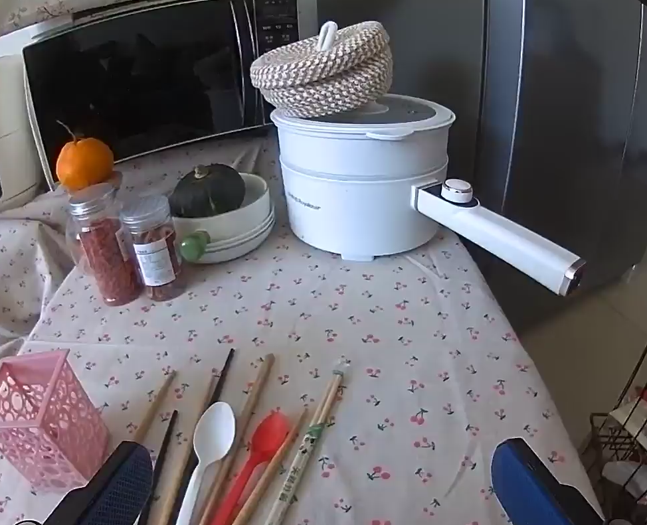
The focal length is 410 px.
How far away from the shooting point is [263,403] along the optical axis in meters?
0.34

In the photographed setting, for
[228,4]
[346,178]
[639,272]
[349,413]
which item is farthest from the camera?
[639,272]

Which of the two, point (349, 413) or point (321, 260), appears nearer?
point (349, 413)

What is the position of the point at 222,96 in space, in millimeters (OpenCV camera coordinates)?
(-164, -280, 629)

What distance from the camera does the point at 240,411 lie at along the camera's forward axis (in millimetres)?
336

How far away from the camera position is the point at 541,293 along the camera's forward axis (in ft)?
2.55

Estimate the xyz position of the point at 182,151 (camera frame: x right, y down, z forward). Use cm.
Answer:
(-24.3, -19.9, 66.9)

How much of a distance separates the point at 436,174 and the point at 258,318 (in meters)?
0.27

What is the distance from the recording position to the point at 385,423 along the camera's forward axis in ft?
1.04

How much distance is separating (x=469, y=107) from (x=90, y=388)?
2.045ft

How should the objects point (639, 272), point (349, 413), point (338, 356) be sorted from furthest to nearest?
point (639, 272) > point (338, 356) > point (349, 413)

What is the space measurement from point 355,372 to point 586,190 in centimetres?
61.4

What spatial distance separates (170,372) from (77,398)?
0.11 m

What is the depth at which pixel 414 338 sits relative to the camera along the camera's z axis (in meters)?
0.41

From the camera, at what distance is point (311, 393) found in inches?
13.82

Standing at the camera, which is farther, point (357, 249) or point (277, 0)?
point (277, 0)

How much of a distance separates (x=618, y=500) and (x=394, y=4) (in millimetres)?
815

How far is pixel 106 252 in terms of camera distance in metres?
0.43

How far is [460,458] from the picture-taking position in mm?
281

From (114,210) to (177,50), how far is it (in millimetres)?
304

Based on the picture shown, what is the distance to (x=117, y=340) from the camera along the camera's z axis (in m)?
0.41

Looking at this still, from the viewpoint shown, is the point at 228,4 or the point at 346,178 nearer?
the point at 346,178

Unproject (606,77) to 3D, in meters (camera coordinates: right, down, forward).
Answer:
(0.493, -0.355, 0.548)
